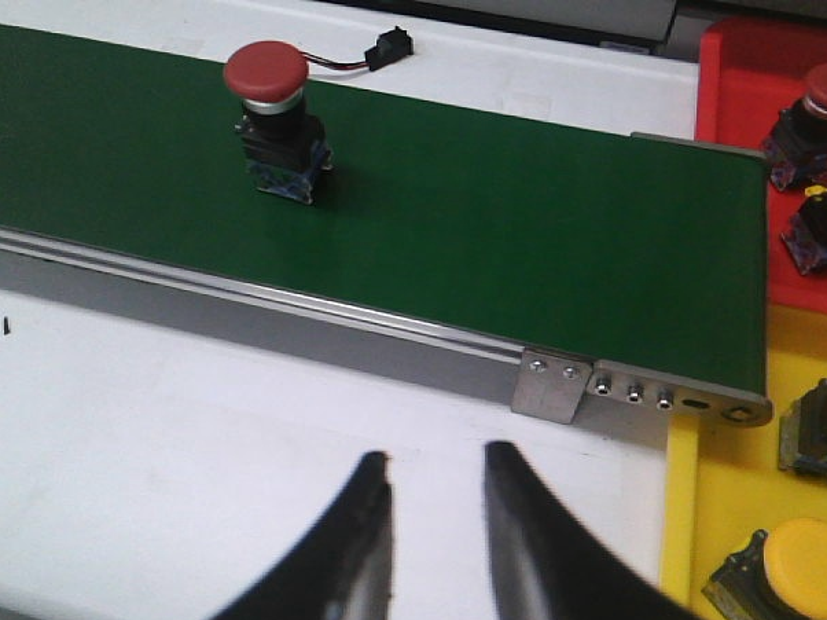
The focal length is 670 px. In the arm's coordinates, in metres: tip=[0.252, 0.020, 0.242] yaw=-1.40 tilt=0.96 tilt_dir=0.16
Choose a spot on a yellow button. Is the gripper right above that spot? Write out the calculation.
Yellow button: pixel (816, 567)
Going straight down, the gripper lands: below the picture
Gap right in the picture ≈ 0.139 m
Gap up in the picture ≈ 0.025 m
Picture right, in the arm's axes = (cos(yaw), sin(yaw)) = (cos(-1.40), sin(-1.40)) = (0.170, -0.985)
Picture up, in the arm's axes = (-sin(yaw), cos(yaw)) = (0.985, 0.170)
Move = gap right · picture right + gap up · picture up = 0.139 · (0.170, -0.985) + 0.025 · (0.985, 0.170) = (0.048, -0.133) m
Target = tip + move = (0.252, 0.020) + (0.048, -0.133) = (0.300, -0.113) m
Distance to move = √(0.048² + (-0.133)²) = 0.141 m
Lined up (within 0.02 m)? 0.141 ≥ 0.02, so no
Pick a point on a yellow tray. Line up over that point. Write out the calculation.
Yellow tray: pixel (728, 491)
Going straight down, the gripper lands: below the picture
Gap right in the picture ≈ 0.146 m
Gap up in the picture ≈ 0.079 m
Picture right, in the arm's axes = (cos(yaw), sin(yaw)) = (cos(-1.40), sin(-1.40)) = (0.170, -0.985)
Picture up, in the arm's axes = (-sin(yaw), cos(yaw)) = (0.985, 0.170)
Move = gap right · picture right + gap up · picture up = 0.146 · (0.170, -0.985) + 0.079 · (0.985, 0.170) = (0.103, -0.130) m
Target = tip + move = (0.252, 0.020) + (0.103, -0.130) = (0.355, -0.110) m
Distance to move = √(0.103² + (-0.130)²) = 0.166 m
Lined up already (within 0.02 m)? 0.166 ≥ 0.02, so no
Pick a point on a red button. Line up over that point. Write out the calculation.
Red button: pixel (267, 72)
Going straight down, the gripper lands: below the picture
Gap right in the picture ≈ -0.076 m
Gap up in the picture ≈ 0.225 m
Picture right, in the arm's axes = (cos(yaw), sin(yaw)) = (cos(-1.40), sin(-1.40)) = (0.170, -0.985)
Picture up, in the arm's axes = (-sin(yaw), cos(yaw)) = (0.985, 0.170)
Move = gap right · picture right + gap up · picture up = -0.076 · (0.170, -0.985) + 0.225 · (0.985, 0.170) = (0.209, 0.113) m
Target = tip + move = (0.252, 0.020) + (0.209, 0.113) = (0.461, 0.133) m
Distance to move = √(0.209² + 0.113²) = 0.238 m
Lined up already (within 0.02 m)? 0.238 ≥ 0.02, so no
